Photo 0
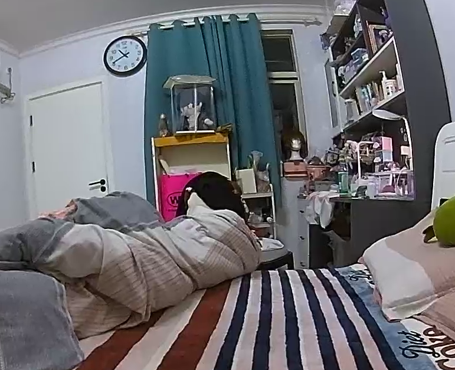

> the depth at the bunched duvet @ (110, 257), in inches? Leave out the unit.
31.3
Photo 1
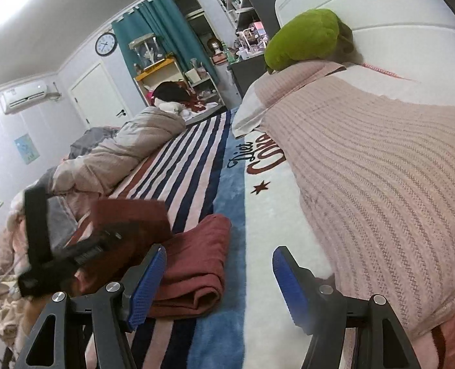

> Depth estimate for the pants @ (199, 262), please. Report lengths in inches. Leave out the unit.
9.5
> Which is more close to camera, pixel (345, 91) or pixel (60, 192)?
pixel (345, 91)
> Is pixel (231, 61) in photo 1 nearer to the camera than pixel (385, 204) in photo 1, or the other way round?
pixel (385, 204) in photo 1
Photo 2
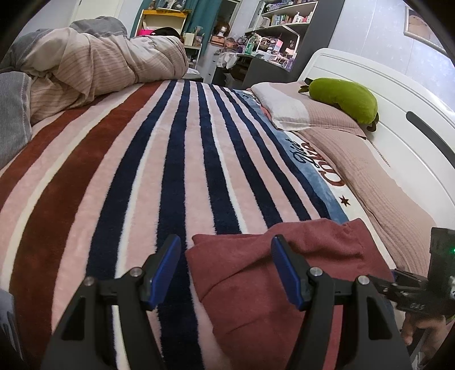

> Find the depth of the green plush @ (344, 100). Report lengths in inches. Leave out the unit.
21.7
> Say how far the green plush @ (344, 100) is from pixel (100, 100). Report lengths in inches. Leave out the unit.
36.5
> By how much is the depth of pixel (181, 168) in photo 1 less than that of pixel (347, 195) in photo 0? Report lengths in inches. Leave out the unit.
43.2
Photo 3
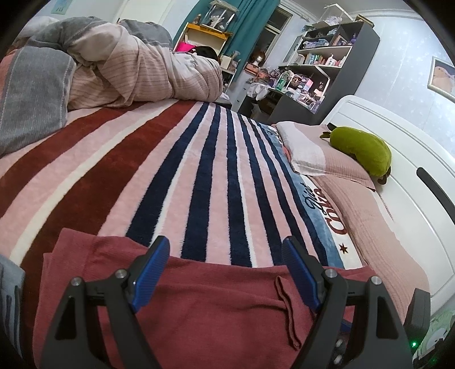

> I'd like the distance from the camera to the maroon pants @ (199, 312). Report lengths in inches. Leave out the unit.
5.4
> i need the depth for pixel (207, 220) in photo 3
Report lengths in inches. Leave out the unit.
10.3
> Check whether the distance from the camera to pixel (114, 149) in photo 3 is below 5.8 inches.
No
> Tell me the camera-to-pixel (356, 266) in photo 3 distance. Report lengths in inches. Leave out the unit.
12.7
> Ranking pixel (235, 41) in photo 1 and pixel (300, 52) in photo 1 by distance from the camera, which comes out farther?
pixel (235, 41) in photo 1
